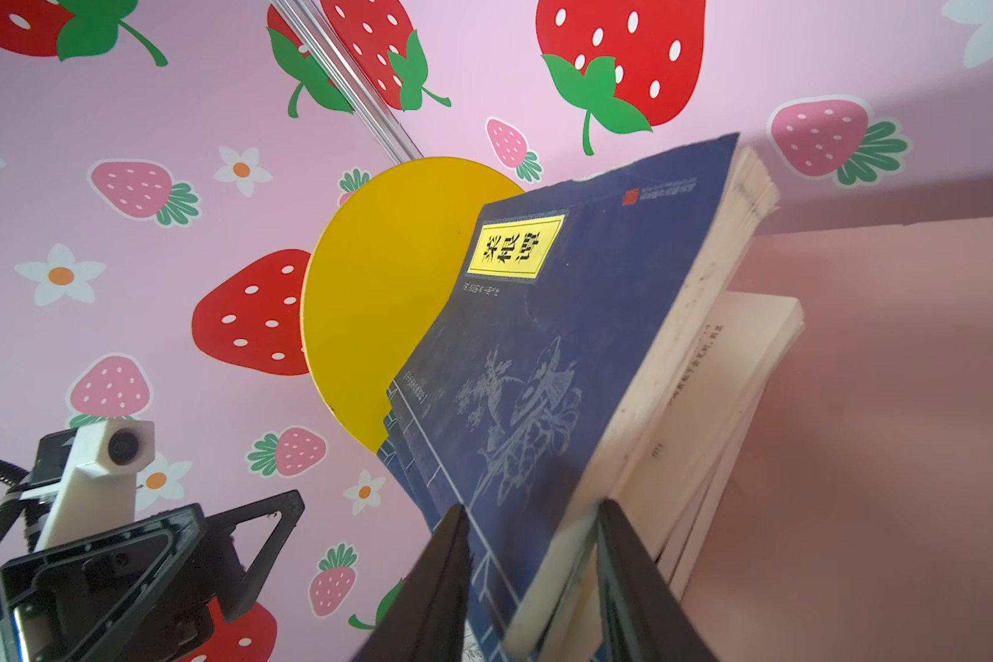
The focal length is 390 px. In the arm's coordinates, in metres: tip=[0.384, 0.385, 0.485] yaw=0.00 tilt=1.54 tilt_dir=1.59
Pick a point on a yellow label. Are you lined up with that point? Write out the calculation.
Yellow label: at (513, 246)
Where the gripper would land, going straight down: (528, 528)
Offset right in the picture ≈ 0.002 m
Offset up in the picture ≈ 0.129 m
Picture right, in the arm's axes = (cos(yaw), sin(yaw)) = (cos(0.00), sin(0.00)) = (1.000, 0.000)
Picture up, in the arm's axes = (-sin(yaw), cos(yaw)) = (0.000, 1.000)
Move = offset right · picture right + offset up · picture up = 0.002 · (1.000, 0.000) + 0.129 · (0.000, 1.000) = (0.002, 0.129) m
Goal = tip + move = (0.384, 0.385) + (0.002, 0.129) = (0.386, 0.514) m
Length of the move = √(0.002² + 0.129²) = 0.129 m
Lined up (within 0.02 m)? 0.129 ≥ 0.02, so no
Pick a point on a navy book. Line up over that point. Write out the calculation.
Navy book: at (540, 367)
Where the gripper would land, going straight down: (528, 528)
Offset right in the picture ≈ 0.010 m
Offset up in the picture ≈ 0.042 m
Picture right, in the arm's axes = (cos(yaw), sin(yaw)) = (cos(0.00), sin(0.00)) = (1.000, 0.000)
Picture up, in the arm's axes = (-sin(yaw), cos(yaw)) = (0.000, 1.000)
Move = offset right · picture right + offset up · picture up = 0.010 · (1.000, 0.000) + 0.042 · (0.000, 1.000) = (0.010, 0.042) m
Goal = tip + move = (0.384, 0.385) + (0.010, 0.042) = (0.394, 0.427) m
Length of the move = √(0.010² + 0.042²) = 0.043 m
Lined up to begin with (within 0.02 m)? 0.043 ≥ 0.02, so no
